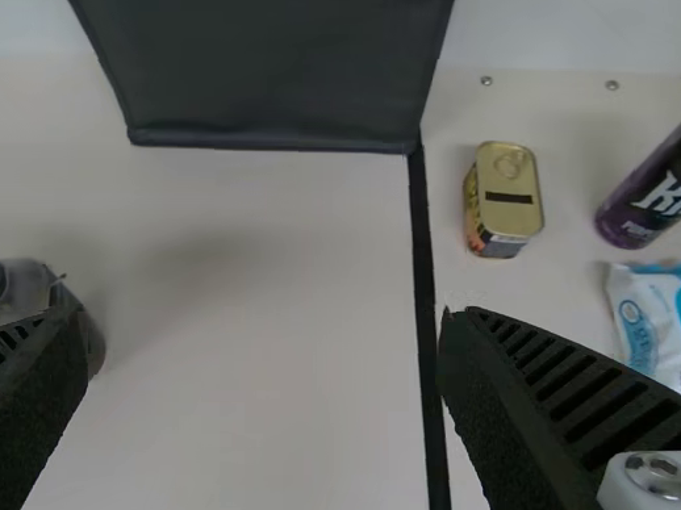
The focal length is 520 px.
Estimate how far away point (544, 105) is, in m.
0.566
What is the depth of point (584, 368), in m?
0.088
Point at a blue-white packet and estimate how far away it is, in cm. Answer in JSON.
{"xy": [664, 306], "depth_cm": 41.3}
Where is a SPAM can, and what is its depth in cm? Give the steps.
Pixel: (504, 212)
Endpoints: (504, 142), (504, 258)
Apparent span = 258 - 142 = 116 px
Physical span: about 10.9 cm
Distance = focal length * physical span / apparent span = 520 * 10.9 / 116 = 48.9 cm
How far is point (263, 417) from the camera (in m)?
0.423
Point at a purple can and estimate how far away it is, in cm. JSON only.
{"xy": [676, 179], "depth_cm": 40.2}
